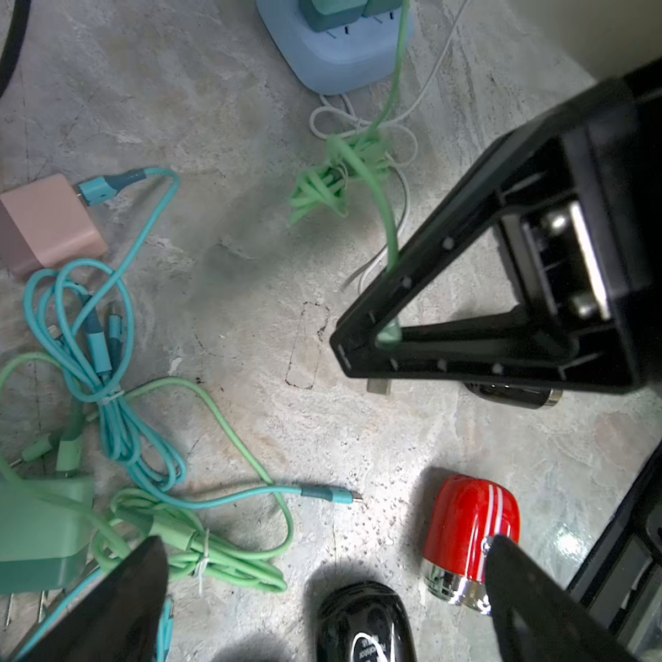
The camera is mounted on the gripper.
Putting the black shaver near (362, 624) and the red shaver near (470, 533) in a lunchbox without changing their sideways order in the image, on which side does the red shaver near (470, 533) end up: right or left? right
If the black shaver near (362, 624) started tipping sideways toward the red shaver near (470, 533), which side of the black shaver near (362, 624), right or left as the camera sees it, would need a brace? right
Suppose the picture is drawn on a screen starting at its bottom row. Which shows up first, the blue socket cube near (337, 52) or the red shaver near (470, 533)? the red shaver
